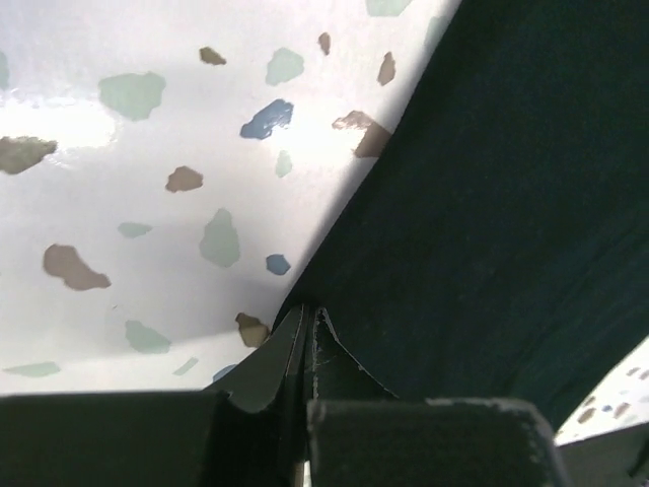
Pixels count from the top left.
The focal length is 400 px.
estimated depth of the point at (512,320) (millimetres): 192
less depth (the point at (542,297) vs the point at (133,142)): point at (133,142)
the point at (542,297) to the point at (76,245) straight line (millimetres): 193
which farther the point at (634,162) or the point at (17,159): point at (634,162)
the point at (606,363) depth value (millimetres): 252
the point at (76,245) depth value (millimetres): 113
